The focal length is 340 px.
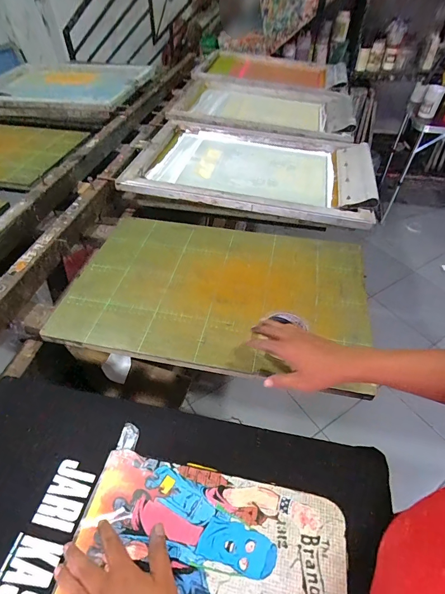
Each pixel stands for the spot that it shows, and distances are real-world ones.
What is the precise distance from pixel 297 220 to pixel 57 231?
58.3cm

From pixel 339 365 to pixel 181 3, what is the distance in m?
2.66

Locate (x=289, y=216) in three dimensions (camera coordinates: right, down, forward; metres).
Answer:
(0.173, -0.210, 0.891)

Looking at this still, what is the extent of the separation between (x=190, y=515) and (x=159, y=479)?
6.1 centimetres

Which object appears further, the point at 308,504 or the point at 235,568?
the point at 308,504

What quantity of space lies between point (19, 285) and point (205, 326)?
37.9 centimetres

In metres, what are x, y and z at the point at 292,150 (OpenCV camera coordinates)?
(0.238, -0.497, 1.163)

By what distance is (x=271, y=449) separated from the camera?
0.50 m

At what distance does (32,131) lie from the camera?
1312mm

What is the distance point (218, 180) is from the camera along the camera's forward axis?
1.02 metres

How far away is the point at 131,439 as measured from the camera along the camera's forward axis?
1.631ft

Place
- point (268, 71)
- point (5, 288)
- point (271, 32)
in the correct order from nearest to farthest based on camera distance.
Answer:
1. point (5, 288)
2. point (268, 71)
3. point (271, 32)

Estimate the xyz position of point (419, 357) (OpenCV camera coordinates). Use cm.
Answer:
(24.7, 7.6, 43.0)

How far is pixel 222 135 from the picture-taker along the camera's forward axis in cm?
119.3

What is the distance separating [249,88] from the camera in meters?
1.50

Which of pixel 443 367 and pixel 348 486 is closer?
pixel 443 367

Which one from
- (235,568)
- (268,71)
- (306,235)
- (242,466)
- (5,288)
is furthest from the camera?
(268,71)

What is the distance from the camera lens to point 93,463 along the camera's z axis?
0.47 metres

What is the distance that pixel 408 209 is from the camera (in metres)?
2.49

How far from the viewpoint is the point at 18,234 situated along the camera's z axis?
816 millimetres

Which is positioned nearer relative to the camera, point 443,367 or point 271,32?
point 443,367

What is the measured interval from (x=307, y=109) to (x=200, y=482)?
1.37 metres

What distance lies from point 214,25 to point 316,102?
1313 millimetres
